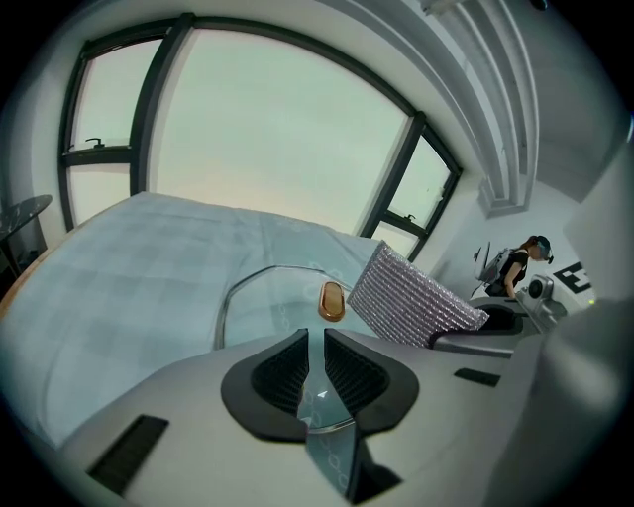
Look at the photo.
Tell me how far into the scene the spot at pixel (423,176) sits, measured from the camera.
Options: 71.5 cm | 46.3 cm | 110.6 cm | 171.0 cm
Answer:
110.6 cm
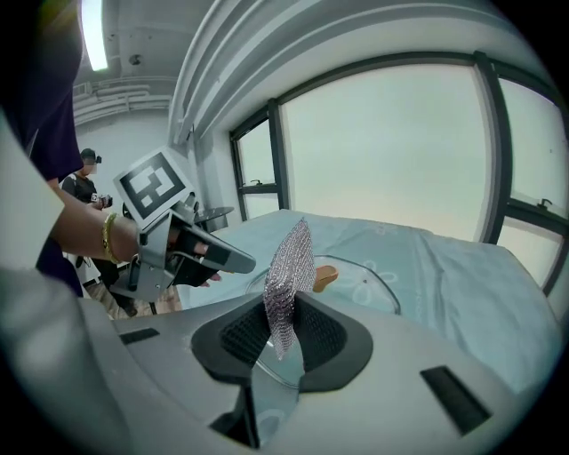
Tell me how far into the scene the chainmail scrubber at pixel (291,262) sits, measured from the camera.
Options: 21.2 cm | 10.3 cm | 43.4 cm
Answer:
10.3 cm
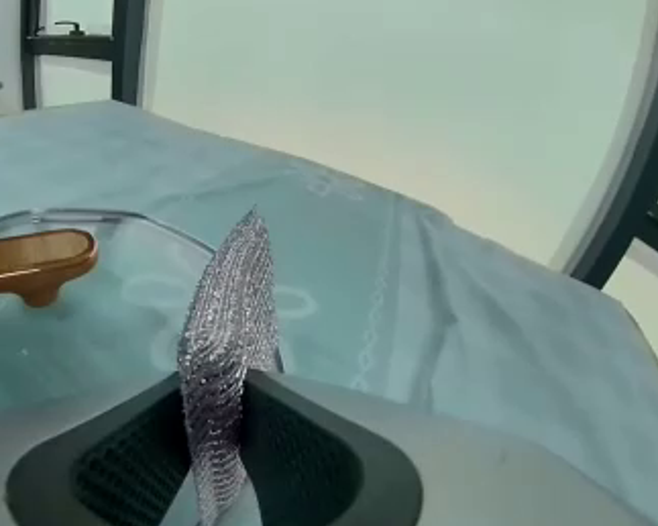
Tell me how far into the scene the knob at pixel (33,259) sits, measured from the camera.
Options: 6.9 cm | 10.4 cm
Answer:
10.4 cm
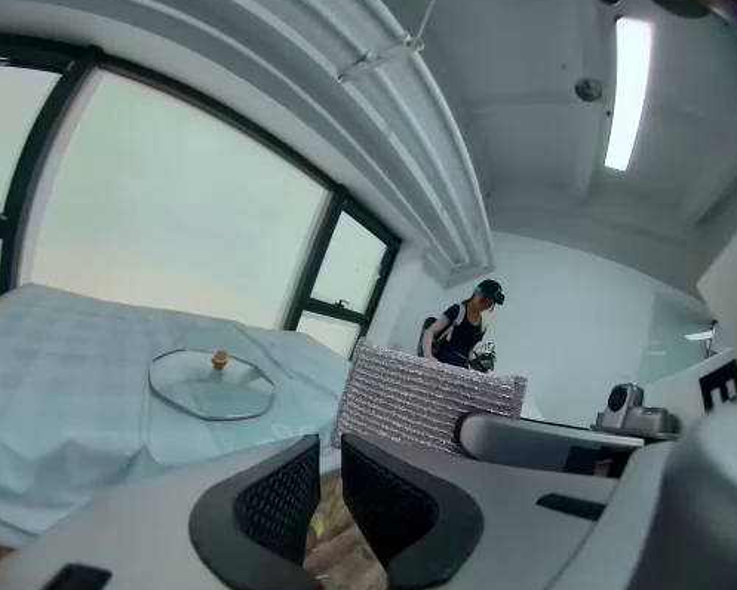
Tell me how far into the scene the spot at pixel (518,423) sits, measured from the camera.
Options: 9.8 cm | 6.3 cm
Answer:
9.8 cm
